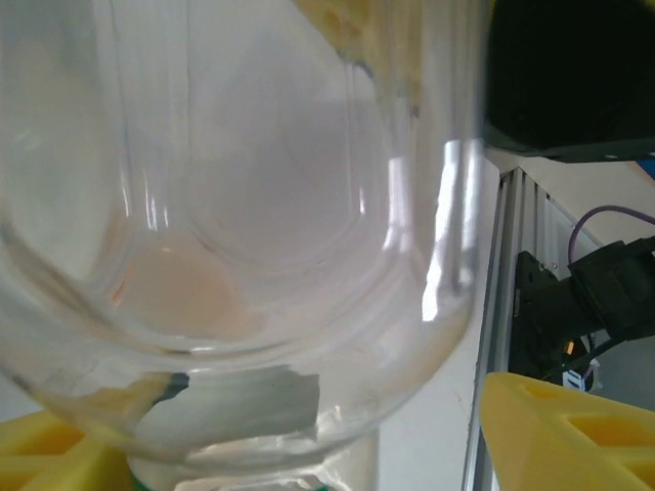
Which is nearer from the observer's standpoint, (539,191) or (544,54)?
(544,54)

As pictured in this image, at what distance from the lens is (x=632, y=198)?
0.644 metres

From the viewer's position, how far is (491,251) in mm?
493

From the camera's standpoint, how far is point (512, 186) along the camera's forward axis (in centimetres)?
62.3

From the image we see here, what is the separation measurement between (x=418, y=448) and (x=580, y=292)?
23.0cm

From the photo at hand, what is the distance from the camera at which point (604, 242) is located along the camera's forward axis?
2.312 feet

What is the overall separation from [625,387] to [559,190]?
32.3 centimetres

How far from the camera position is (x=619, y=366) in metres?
0.528

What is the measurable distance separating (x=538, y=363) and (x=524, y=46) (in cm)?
40.8

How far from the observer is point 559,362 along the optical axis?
43.1cm

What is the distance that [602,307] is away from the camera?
37.4 centimetres

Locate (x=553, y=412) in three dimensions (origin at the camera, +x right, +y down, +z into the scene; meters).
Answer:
(0.039, 0.029, 0.070)

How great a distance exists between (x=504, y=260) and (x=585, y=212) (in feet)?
0.994

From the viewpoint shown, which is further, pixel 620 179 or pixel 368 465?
pixel 620 179

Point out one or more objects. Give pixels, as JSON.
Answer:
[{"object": "clear bottle", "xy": [256, 205]}]

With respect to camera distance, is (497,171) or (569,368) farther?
(497,171)

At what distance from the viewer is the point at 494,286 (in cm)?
45.9

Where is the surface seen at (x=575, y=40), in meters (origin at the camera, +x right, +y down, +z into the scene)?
(0.054, -0.045, 0.087)
